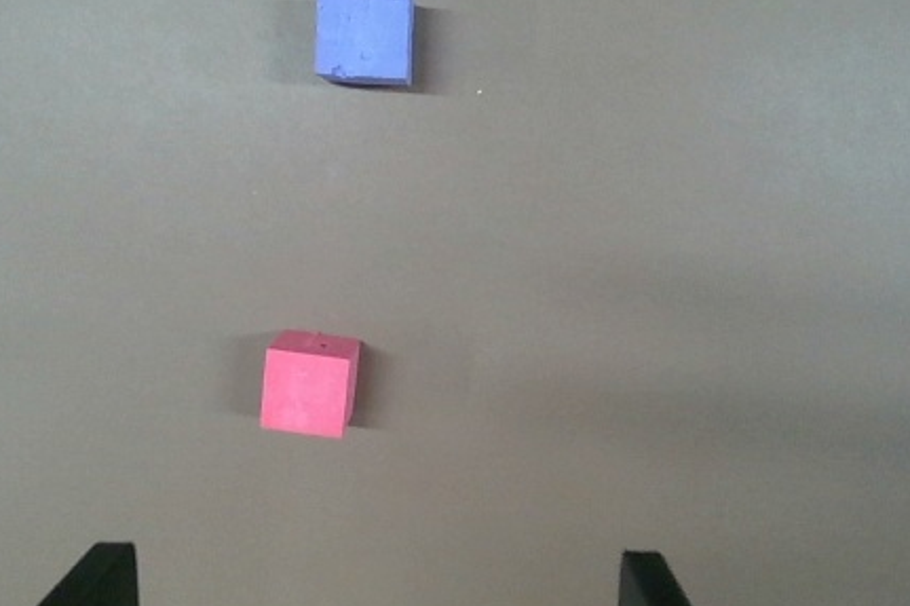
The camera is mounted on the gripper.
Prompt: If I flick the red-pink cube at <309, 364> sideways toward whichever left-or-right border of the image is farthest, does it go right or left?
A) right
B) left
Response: A

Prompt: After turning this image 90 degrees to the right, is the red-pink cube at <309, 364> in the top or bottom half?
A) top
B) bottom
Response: A

